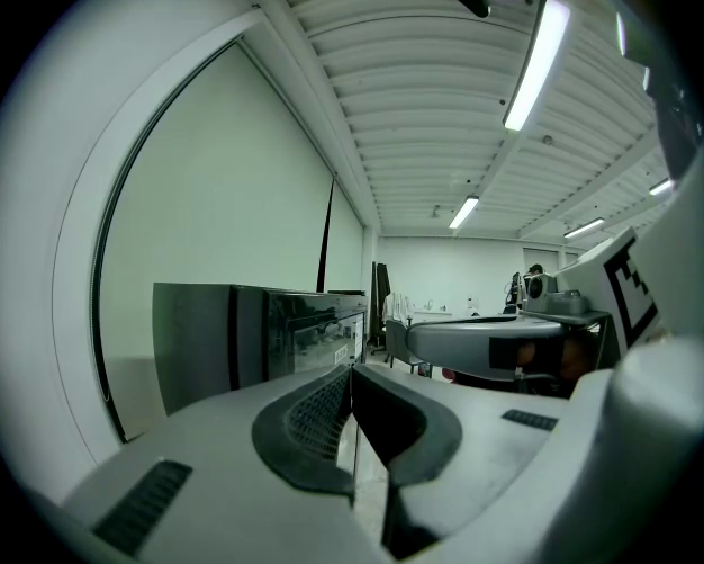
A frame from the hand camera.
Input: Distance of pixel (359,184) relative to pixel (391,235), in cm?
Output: ~221.2 cm
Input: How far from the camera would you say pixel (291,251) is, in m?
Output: ~1.349 m
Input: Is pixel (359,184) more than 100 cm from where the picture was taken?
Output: yes
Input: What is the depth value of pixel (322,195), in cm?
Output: ~176.7 cm
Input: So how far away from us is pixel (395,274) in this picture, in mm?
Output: ~4296 mm
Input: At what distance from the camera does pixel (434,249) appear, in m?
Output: ~4.108 m
